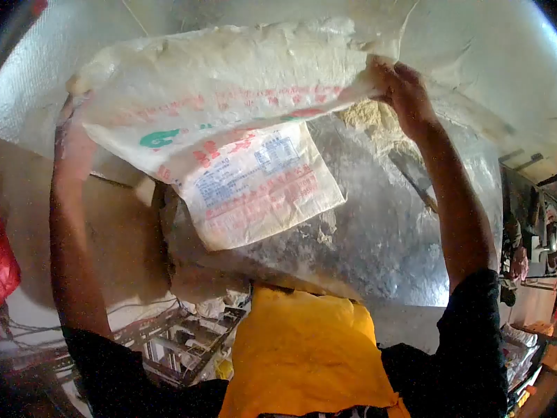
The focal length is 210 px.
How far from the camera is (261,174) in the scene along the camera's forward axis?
686 millimetres

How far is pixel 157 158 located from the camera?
0.383 metres

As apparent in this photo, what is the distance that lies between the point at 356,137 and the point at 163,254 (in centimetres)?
93.1

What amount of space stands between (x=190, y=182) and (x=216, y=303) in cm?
72.9

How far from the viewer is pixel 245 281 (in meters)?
0.667

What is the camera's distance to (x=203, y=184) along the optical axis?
25.99 inches

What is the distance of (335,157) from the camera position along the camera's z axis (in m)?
0.681

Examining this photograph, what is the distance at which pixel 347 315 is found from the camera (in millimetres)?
404

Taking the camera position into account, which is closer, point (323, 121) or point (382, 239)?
point (382, 239)

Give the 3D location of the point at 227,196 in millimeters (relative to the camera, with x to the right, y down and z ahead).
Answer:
(-166, -41, 682)

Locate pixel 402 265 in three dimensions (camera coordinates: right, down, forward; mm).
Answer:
(399, 182, 586)

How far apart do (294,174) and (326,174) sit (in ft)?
0.329

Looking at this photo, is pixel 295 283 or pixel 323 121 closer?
pixel 295 283

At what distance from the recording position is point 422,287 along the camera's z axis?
1.838ft

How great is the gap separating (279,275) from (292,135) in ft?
1.468

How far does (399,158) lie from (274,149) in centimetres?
43.9

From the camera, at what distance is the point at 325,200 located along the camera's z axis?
0.633 metres

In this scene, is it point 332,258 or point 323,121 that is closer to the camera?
point 332,258

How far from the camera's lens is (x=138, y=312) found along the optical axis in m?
0.695

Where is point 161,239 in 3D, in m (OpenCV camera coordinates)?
(-0.527, 0.137, 0.856)

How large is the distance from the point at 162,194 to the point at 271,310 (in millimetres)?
705
